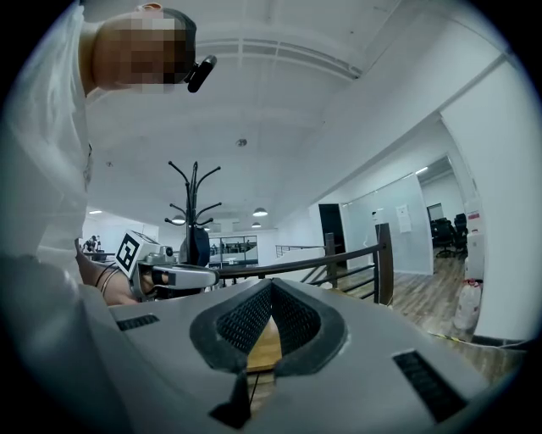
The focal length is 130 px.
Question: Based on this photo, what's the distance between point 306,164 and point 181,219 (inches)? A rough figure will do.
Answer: roughly 186 in

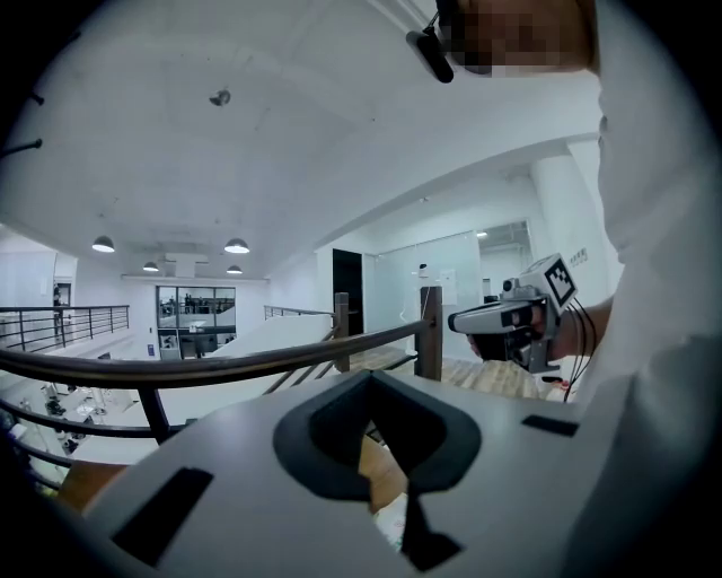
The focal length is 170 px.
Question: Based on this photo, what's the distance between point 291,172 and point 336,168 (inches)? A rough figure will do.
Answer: roughly 42 in

